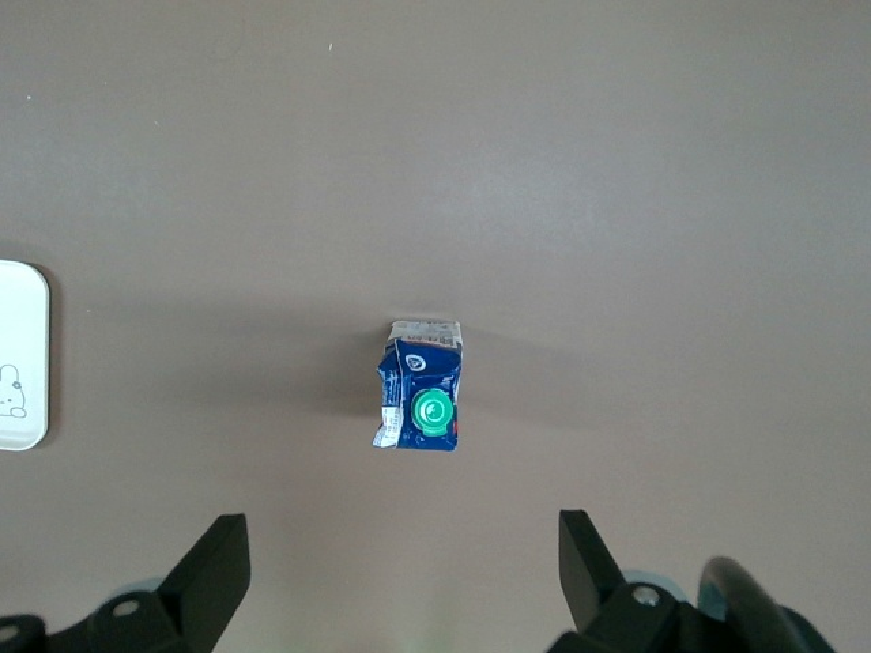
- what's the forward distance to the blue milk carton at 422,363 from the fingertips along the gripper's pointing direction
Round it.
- 26 cm
